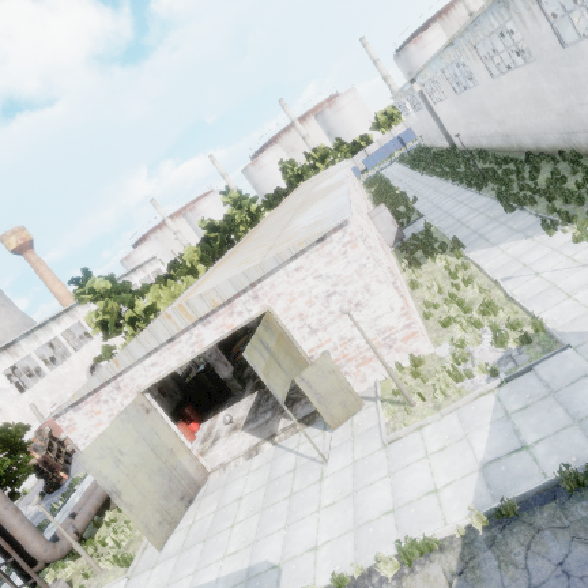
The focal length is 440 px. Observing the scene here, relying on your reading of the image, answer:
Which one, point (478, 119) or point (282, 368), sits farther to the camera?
point (478, 119)

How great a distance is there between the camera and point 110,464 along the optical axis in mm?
13825

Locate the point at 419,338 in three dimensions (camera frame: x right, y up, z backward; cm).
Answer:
(390, -130, -1359)

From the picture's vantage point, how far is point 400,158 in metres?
61.2

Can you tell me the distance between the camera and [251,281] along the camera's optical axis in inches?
524

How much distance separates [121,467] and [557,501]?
11811 mm

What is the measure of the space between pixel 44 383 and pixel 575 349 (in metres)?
44.4

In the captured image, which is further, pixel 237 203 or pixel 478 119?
pixel 237 203

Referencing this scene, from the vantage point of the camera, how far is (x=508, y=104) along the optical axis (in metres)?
23.0

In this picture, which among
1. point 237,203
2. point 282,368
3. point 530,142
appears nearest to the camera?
point 282,368

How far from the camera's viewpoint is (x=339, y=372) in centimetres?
1313

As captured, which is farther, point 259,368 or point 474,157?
point 474,157

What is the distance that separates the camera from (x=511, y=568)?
23.5 ft

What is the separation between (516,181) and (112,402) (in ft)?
65.2

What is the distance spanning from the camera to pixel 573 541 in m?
6.88

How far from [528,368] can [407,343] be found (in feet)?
12.8

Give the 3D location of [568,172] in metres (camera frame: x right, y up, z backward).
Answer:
(12.24, 5.49, -18.88)

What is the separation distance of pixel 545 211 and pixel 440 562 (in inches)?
557

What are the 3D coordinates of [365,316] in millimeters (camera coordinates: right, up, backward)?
(2219, -632, -13554)

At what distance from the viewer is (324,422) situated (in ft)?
47.1

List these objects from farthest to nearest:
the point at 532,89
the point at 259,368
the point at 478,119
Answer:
1. the point at 478,119
2. the point at 532,89
3. the point at 259,368

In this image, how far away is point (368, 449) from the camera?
38.7ft

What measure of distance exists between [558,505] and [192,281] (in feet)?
103
